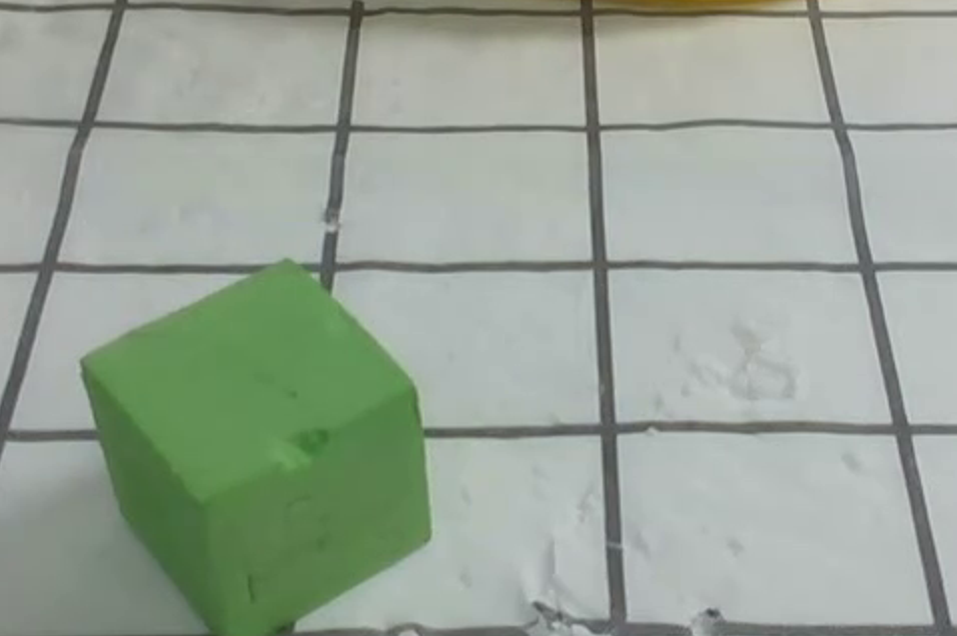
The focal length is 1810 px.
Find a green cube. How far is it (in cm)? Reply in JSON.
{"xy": [265, 451], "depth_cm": 24.0}
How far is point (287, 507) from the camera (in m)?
0.244
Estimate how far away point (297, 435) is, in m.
0.242
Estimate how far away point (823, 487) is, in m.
0.286
